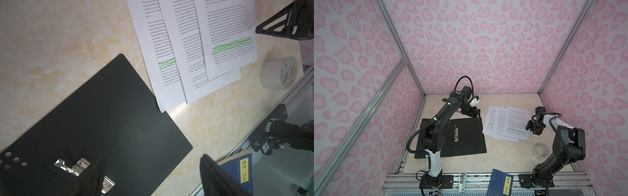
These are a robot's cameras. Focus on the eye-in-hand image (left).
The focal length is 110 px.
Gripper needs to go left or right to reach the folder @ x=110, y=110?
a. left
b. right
a. left
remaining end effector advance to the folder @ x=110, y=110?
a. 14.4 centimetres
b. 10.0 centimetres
a. 14.4 centimetres
